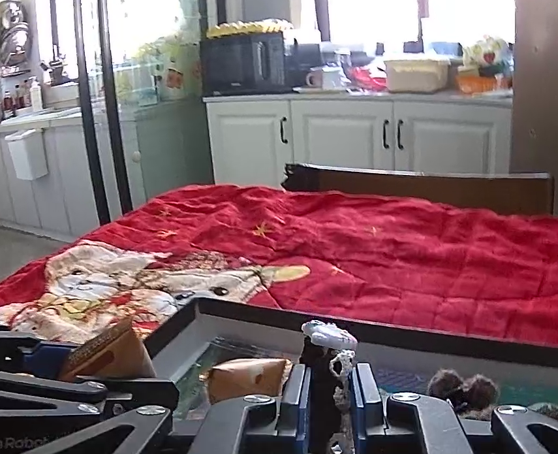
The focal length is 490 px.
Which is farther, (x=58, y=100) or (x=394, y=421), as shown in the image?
(x=58, y=100)

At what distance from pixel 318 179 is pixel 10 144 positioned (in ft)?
8.657

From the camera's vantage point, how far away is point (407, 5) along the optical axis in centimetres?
205.9

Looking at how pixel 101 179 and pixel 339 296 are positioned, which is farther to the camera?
pixel 101 179

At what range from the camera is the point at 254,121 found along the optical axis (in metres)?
2.114

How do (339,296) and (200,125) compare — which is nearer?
(339,296)

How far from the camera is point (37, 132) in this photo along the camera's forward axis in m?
2.677

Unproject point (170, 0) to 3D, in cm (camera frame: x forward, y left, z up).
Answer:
(213.0, 54.1, 108.5)

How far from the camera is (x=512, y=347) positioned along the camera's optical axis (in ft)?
0.894

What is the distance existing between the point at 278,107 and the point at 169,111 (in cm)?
54.7

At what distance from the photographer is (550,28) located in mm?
1098

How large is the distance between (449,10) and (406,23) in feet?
0.727

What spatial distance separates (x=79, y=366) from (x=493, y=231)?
0.472 m

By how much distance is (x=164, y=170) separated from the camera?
2.285 m

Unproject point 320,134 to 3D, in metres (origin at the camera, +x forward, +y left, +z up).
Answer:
(1.976, -0.164, 0.379)

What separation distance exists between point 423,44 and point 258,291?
6.190 feet

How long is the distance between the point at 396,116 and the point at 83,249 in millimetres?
1467

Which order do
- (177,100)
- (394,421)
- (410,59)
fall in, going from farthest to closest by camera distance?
(177,100), (410,59), (394,421)

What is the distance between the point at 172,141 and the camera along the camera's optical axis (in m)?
2.265

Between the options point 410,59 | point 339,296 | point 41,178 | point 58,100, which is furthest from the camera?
point 58,100

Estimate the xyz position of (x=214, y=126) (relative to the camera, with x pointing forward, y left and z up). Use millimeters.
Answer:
(2257, 309, 474)

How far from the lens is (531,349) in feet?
0.878

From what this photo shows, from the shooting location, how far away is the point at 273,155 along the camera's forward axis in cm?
212.2
